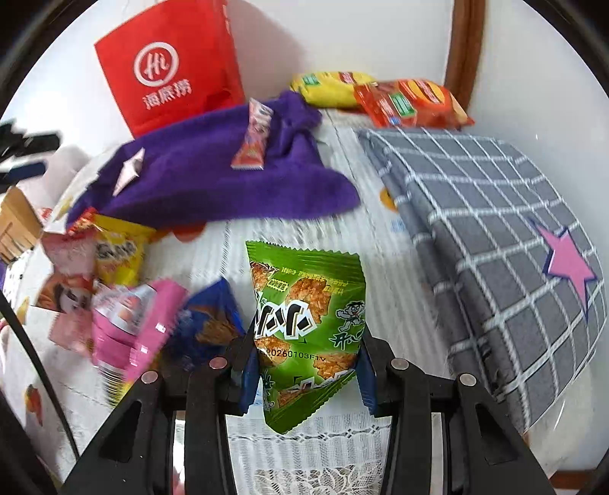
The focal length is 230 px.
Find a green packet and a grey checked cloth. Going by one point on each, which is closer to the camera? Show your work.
Green packet: pixel (309, 320), depth ≈ 8.3 cm
Grey checked cloth: pixel (470, 198), depth ≈ 16.7 cm
Comparison: 8.3 < 16.7
Answer: green packet
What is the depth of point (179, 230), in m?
0.202
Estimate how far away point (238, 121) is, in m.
0.301
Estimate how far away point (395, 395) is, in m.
0.065
